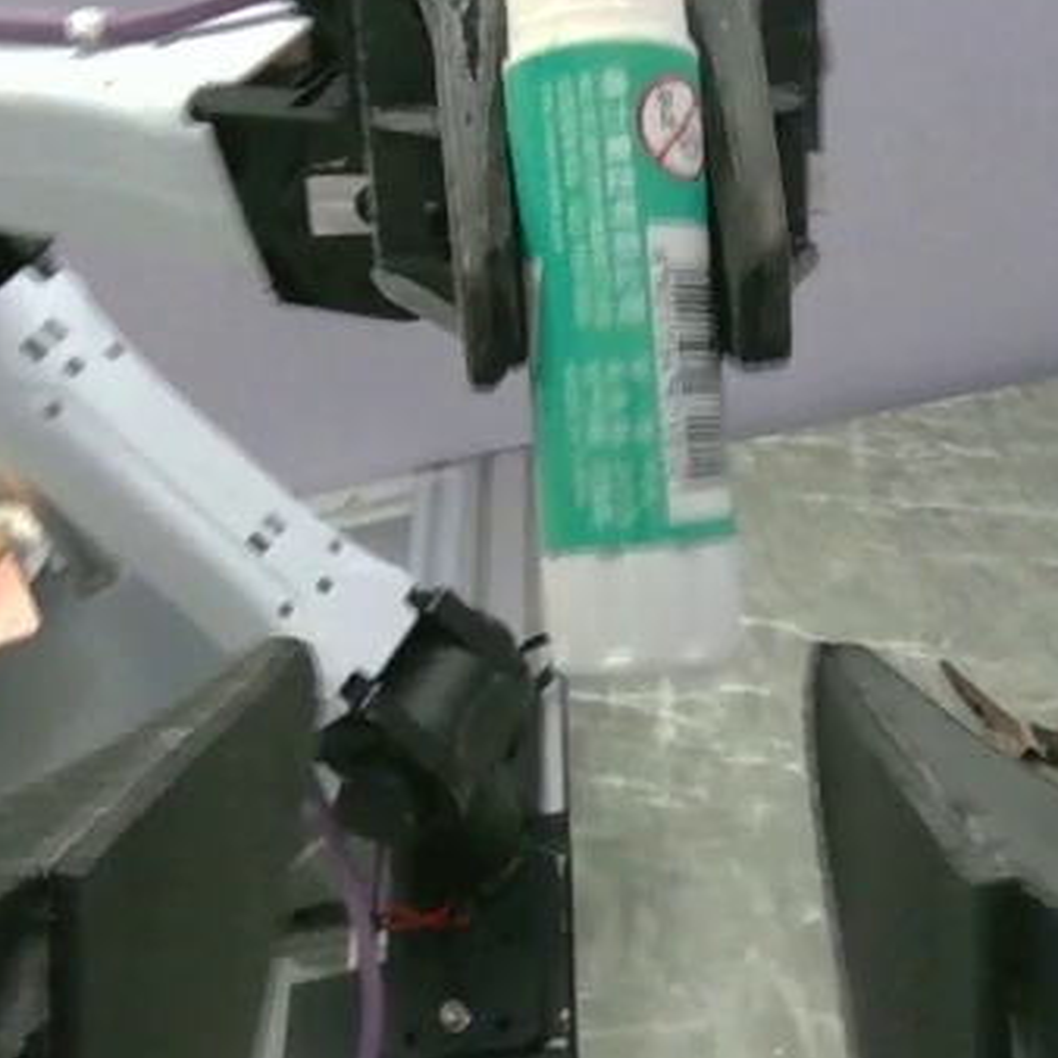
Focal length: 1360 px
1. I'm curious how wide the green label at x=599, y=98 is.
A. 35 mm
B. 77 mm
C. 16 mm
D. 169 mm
C
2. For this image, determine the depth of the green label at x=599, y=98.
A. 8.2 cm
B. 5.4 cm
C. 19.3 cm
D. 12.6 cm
D
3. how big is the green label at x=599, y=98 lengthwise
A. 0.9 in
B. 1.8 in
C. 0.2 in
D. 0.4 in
B
